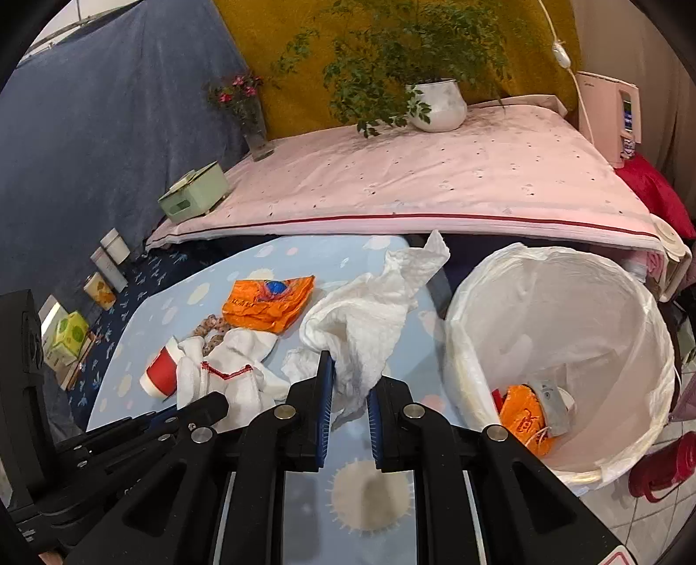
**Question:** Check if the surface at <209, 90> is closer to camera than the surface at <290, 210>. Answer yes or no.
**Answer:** No.

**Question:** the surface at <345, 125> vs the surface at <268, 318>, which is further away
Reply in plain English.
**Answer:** Depth comparison of the surface at <345, 125> and the surface at <268, 318>: the farther is the surface at <345, 125>.

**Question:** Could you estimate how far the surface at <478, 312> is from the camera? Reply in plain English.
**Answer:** Seen from the camera, the surface at <478, 312> lies at a depth of 10.0 inches.

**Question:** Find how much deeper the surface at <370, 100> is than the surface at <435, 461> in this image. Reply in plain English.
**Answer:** Seen from the camera, the surface at <370, 100> lies further off than the surface at <435, 461> by about 19.3 inches.

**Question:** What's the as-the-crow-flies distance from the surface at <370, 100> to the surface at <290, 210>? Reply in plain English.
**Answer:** distance from the surface at <370, 100> to the surface at <290, 210> is roughly 14.0 inches

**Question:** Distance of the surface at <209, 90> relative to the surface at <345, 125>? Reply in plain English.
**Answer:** The estimated distance from the surface at <209, 90> to the surface at <345, 125> is 24.3 inches.

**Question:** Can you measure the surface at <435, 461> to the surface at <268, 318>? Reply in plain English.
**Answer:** Going straight from the surface at <435, 461> to the surface at <268, 318> covers 11.4 inches.

